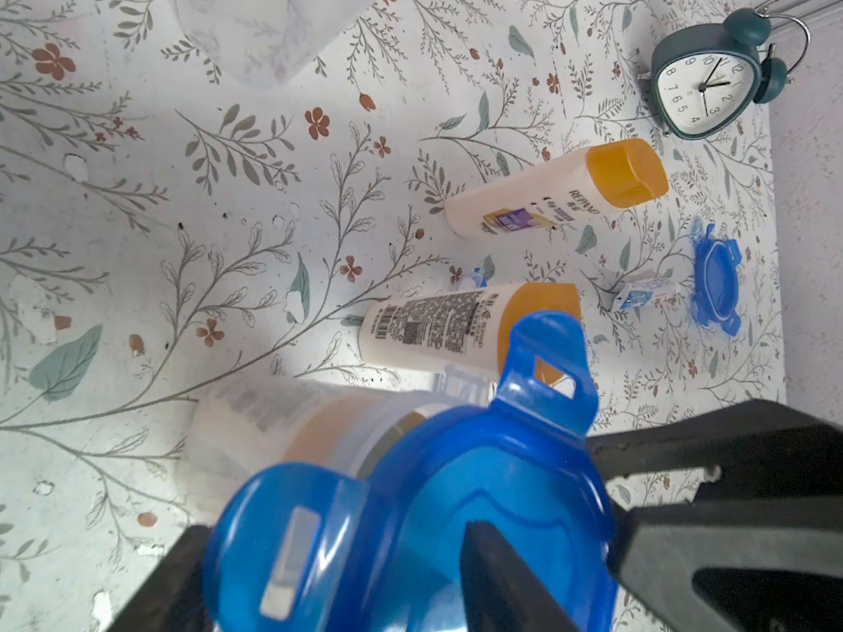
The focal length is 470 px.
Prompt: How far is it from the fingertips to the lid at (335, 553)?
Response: 1.2 centimeters

